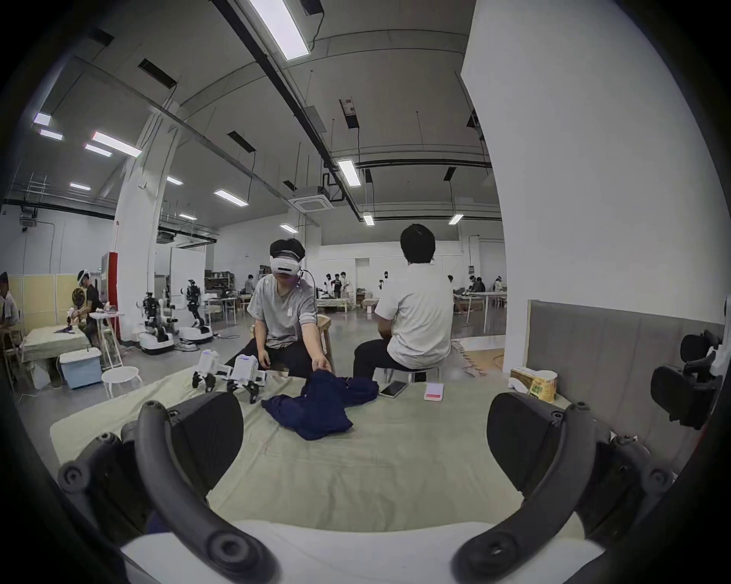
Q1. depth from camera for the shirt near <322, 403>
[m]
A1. approximately 0.662 m

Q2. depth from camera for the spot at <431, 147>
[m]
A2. approximately 5.428 m

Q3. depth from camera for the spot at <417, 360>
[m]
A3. approximately 1.103 m

